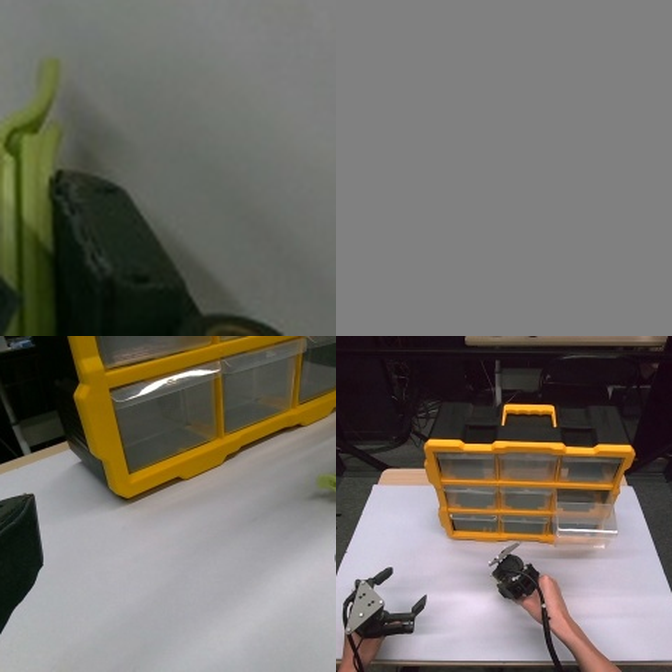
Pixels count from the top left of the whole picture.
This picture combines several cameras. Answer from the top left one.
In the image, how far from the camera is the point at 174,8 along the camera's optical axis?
0.150m

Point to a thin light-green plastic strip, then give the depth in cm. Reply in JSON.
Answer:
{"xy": [24, 148], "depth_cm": 8.9}

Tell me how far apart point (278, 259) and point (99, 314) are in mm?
73

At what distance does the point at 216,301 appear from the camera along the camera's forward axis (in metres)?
0.139

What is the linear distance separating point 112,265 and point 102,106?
6.7cm

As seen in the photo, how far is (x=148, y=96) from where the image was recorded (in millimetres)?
144

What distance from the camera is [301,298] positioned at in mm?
144

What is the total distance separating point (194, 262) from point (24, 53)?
0.170 feet

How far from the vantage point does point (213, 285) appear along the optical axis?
139 millimetres

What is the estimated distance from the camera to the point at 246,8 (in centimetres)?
15.5

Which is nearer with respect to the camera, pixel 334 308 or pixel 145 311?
pixel 145 311

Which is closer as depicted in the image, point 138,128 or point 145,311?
point 145,311

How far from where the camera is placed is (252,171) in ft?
0.482

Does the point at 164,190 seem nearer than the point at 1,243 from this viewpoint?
No

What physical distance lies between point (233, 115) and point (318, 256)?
0.101 feet

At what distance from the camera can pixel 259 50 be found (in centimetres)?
15.3

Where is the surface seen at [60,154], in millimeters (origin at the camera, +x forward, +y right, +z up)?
(137, -20, 3)

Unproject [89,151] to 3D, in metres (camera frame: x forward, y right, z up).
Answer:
(0.138, -0.015, 0.003)
